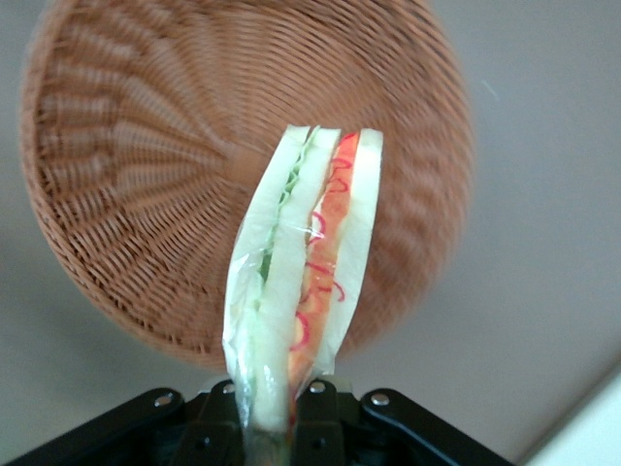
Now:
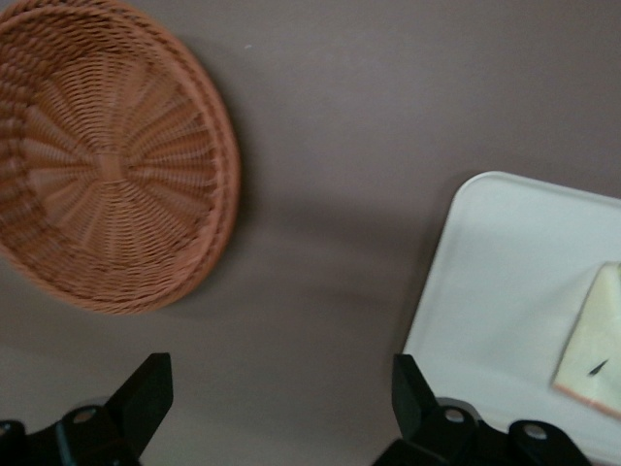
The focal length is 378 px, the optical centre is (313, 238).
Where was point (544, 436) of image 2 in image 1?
on the gripper
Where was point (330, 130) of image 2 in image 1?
[542, 237]
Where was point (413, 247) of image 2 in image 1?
[565, 397]
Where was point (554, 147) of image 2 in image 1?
out of view
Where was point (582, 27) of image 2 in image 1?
out of view
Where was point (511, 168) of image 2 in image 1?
out of view
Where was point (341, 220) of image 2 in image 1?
[499, 340]
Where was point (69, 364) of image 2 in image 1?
[56, 377]
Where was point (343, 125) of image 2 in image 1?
[560, 238]
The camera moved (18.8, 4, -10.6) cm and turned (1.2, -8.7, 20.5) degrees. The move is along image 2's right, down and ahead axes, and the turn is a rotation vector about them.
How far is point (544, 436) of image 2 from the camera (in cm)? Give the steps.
In image 1: it moves with the camera, so can't triangulate
Depth ≈ 9.2 cm
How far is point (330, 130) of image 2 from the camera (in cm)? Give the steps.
In image 1: (542, 237)
Lens distortion: small
Corrected for the turn = (542, 237) rotated by (-1.2, 8.7, -20.5) degrees = (611, 145)
Disparity in x = 611 − 330 = 281 px
Pixels from centre = 611 − 313 = 298 px
Depth = (focal length × move right − pixels from centre × move ahead) ÷ disparity = (378 × 18.8 − 298 × (-10.6)) ÷ 281 = (7106.4 − (-3158.8)) ÷ 281 = 10265.2 ÷ 281 = 36.5 cm
